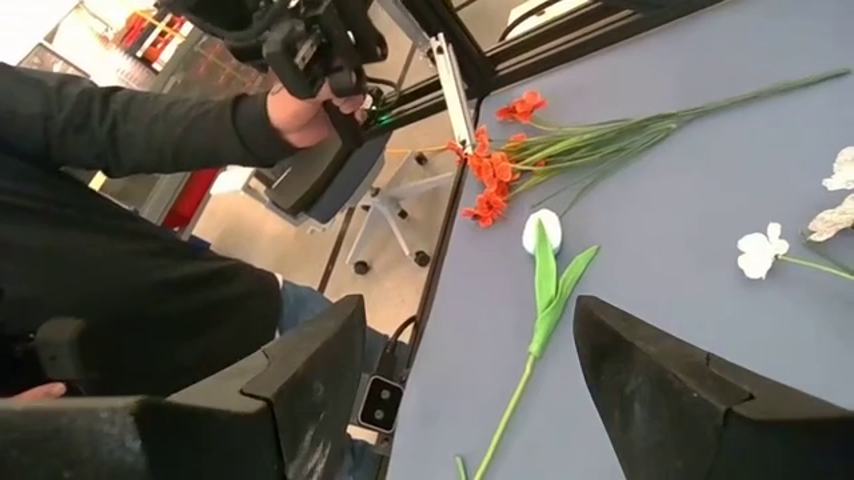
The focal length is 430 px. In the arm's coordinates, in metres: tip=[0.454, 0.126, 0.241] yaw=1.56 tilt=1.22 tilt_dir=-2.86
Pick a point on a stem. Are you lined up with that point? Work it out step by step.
Stem: pixel (531, 359)
Going straight down, the gripper lands: below the image
Offset right in the image ≈ -0.082 m
Offset up in the image ≈ 0.107 m
Image right, in the arm's axes = (cos(yaw), sin(yaw)) = (cos(1.56), sin(1.56)) = (0.011, 1.000)
Image up, in the arm's axes = (-sin(yaw), cos(yaw)) = (-1.000, 0.011)
Move = offset right × image right + offset up × image up = -0.082 × (0.011, 1.000) + 0.107 × (-1.000, 0.011) = (-0.108, -0.081) m
Goal = tip + move = (0.454, 0.126) + (-0.108, -0.081) = (0.346, 0.045) m
Distance to move = √((-0.108)² + (-0.081)²) = 0.135 m
Lined up (within 0.02 m)? 0.135 ≥ 0.02, so no
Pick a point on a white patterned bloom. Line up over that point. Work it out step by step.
White patterned bloom: pixel (763, 247)
Going straight down, the gripper lands: below the image
Offset right in the image ≈ 0.092 m
Offset up in the image ≈ 0.120 m
Image right, in the arm's axes = (cos(yaw), sin(yaw)) = (cos(1.56), sin(1.56)) = (0.011, 1.000)
Image up, in the arm's axes = (-sin(yaw), cos(yaw)) = (-1.000, 0.011)
Move = offset right × image right + offset up × image up = 0.092 × (0.011, 1.000) + 0.120 × (-1.000, 0.011) = (-0.119, 0.093) m
Goal = tip + move = (0.454, 0.126) + (-0.119, 0.093) = (0.335, 0.219) m
Distance to move = √((-0.119)² + 0.093²) = 0.151 m
Lined up before the move (within 0.02 m)? 0.151 ≥ 0.02, so no
